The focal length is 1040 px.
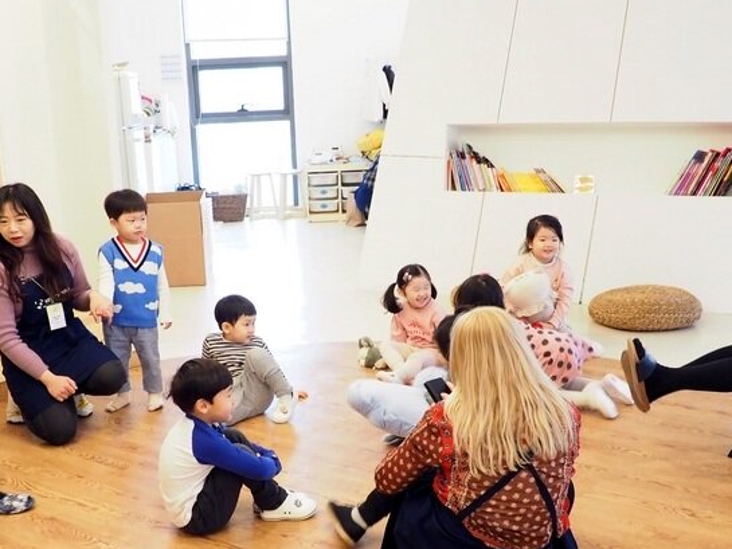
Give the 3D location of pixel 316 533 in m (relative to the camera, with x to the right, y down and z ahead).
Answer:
(-0.16, 0.84, 3.33)

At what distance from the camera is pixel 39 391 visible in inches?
165

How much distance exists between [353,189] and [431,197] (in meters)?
4.22

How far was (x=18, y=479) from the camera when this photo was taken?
381cm

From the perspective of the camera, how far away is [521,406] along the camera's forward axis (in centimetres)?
261

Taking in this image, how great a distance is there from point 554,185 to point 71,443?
3.65 meters

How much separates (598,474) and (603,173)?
3162mm

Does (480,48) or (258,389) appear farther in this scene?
(480,48)

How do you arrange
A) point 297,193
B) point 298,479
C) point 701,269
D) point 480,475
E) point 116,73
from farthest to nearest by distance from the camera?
point 297,193
point 116,73
point 701,269
point 298,479
point 480,475

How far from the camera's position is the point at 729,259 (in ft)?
19.8

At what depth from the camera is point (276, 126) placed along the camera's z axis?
40.1 feet

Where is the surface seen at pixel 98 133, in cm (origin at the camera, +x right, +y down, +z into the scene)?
(-164, -86, 635)

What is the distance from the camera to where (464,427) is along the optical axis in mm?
2641

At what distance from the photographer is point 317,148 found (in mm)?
11916

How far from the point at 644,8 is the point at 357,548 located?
4.20 metres

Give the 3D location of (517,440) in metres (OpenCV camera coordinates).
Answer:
(0.38, 0.42, 2.62)

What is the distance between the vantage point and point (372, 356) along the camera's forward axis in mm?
5175

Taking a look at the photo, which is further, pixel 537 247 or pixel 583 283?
pixel 583 283

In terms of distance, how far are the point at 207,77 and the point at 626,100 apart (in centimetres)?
675

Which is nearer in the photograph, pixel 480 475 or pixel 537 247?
pixel 480 475

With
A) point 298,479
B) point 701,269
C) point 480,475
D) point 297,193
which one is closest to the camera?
point 480,475

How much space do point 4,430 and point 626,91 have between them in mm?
4014

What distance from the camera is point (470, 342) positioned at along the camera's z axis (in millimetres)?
2615
